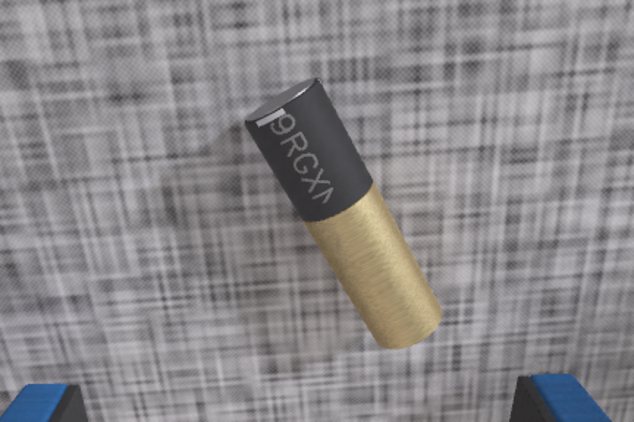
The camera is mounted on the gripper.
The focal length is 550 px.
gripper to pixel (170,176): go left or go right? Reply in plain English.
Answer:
Measured against the claw, pixel (170,176) lies left.
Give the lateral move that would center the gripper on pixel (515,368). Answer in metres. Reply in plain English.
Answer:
I need to move sideways to line up with pixel (515,368), and the move is 0.048 metres right.
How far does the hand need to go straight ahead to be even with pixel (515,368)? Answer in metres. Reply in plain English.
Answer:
For the fingertips to be even with pixel (515,368), the arm must advance 0.009 metres.
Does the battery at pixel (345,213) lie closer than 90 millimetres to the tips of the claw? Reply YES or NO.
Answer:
YES
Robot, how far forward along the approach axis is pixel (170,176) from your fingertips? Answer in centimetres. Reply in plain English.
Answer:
In the pointing direction, the distance still to close between the jaws and pixel (170,176) is 0.9 centimetres.
